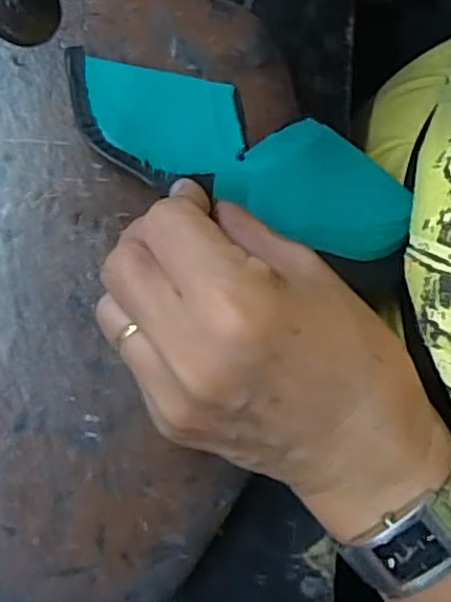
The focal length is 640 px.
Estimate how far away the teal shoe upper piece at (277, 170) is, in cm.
27.2
